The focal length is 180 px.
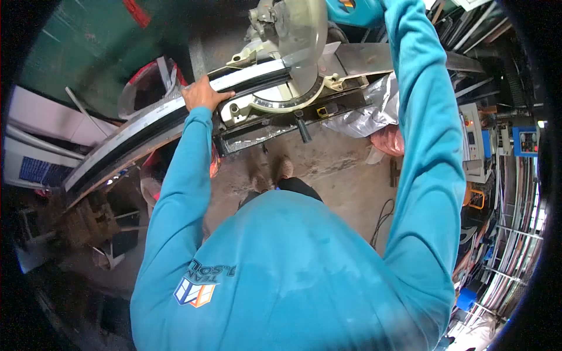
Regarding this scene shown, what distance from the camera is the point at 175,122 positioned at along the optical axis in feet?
1.629

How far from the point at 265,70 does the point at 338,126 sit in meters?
0.890

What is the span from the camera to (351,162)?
1405 millimetres

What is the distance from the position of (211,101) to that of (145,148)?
302 mm

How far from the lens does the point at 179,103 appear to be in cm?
43.9

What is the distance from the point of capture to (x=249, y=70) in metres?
0.465

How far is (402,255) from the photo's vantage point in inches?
6.93

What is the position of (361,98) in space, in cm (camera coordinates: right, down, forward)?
(36.4, -30.5, 68.4)

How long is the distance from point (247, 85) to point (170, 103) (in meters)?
0.241

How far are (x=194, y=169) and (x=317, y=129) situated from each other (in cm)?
122.1

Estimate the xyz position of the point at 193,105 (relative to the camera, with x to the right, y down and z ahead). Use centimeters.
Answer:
(-22.6, -16.8, 42.1)

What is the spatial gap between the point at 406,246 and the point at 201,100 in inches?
20.72

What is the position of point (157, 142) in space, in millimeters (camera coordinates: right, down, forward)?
(-396, -86, 493)

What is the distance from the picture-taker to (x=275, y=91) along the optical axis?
539mm

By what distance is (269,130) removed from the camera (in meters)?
0.651

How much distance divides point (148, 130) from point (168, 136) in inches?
3.67

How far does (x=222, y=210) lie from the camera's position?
1440 mm

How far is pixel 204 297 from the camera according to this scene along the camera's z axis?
156 mm
